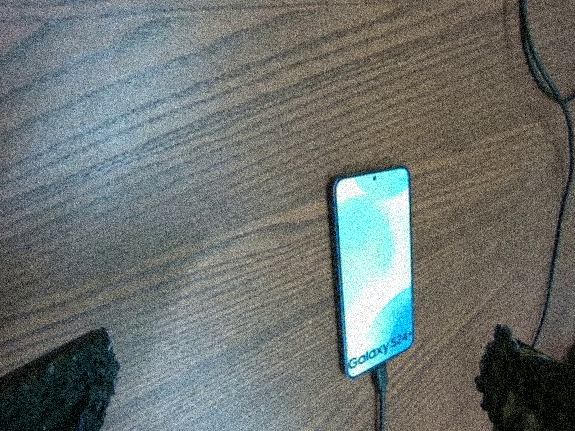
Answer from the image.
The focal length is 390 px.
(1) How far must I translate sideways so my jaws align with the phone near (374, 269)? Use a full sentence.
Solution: The left/right displacement of the phone near (374, 269) relative to the tool tip is 5.2 cm to the right.
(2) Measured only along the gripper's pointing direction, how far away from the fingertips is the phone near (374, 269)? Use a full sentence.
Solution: Counting only the direction the gripper points, the phone near (374, 269) is ahead of the jaw tips by 17.7 cm.
